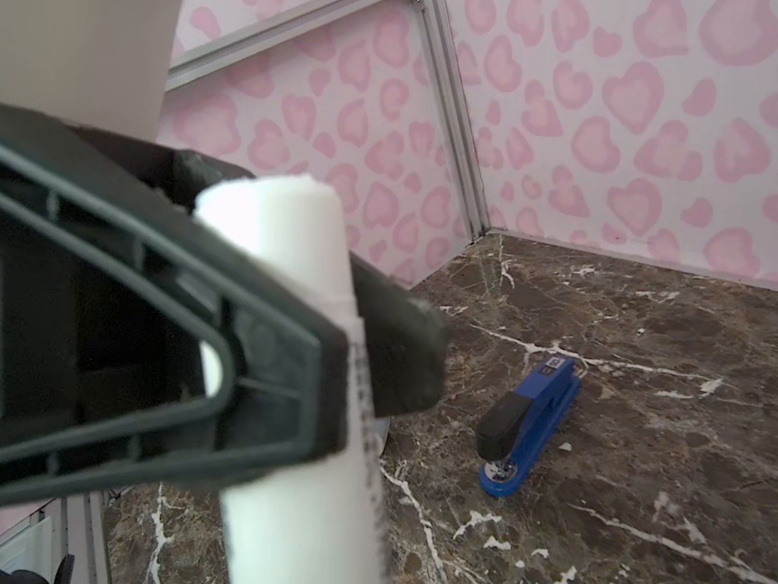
The real-world length of the blue stapler at (514, 433) comes to approximately 0.141 m.
The range from the camera to the blue stapler at (514, 433) is 0.411 m.
